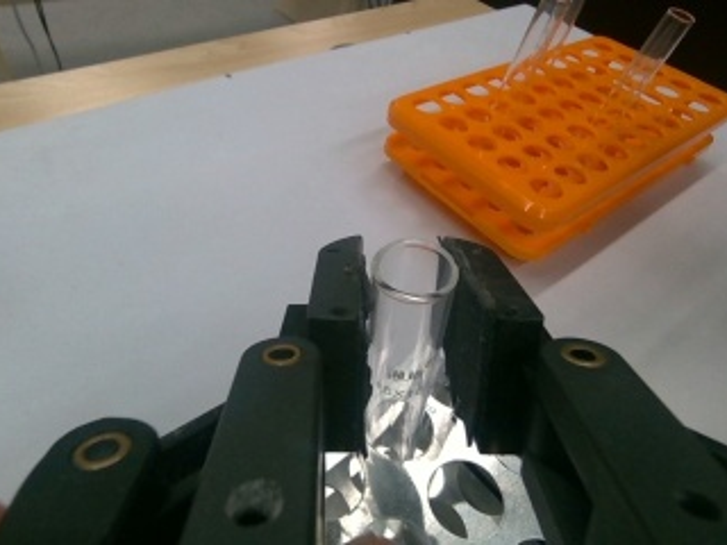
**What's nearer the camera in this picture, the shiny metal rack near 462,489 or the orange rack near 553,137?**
shiny metal rack

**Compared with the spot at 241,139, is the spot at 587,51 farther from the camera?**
yep

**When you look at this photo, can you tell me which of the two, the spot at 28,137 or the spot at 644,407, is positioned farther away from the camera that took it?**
spot at 28,137

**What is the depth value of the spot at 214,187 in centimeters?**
29.7

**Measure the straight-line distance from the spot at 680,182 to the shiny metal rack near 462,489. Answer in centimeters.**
35.5

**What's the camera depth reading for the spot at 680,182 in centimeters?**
36.4

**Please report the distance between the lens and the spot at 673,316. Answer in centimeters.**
27.4

